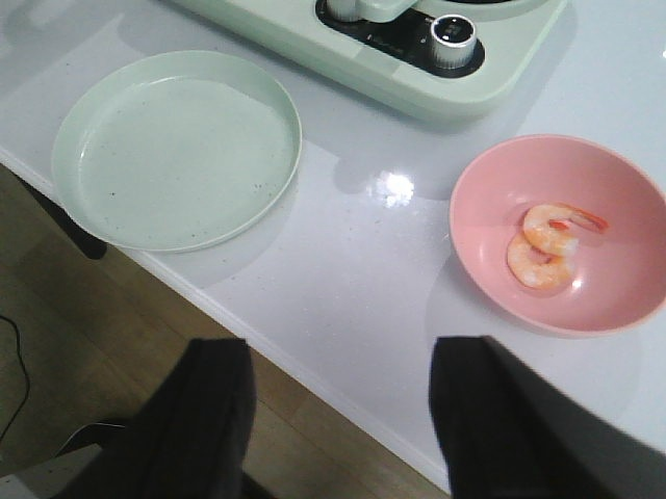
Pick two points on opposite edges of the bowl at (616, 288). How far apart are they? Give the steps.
True span ≈ 12.6 cm
Opposite edges: (557, 135), (557, 332)
Span in pixels = 332 - 135 = 197 px
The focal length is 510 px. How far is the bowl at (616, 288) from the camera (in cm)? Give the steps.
Depth = focal length × true span / span in pixels = 510 × 12.6 / 197 = 32.6 cm
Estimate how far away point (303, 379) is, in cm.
32.8
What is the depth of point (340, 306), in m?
0.349
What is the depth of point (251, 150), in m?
0.401
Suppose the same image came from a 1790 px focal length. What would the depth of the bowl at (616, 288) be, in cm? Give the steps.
Depth = focal length × true span / span in pixels = 1790 × 12.6 / 197 = 114.5 cm
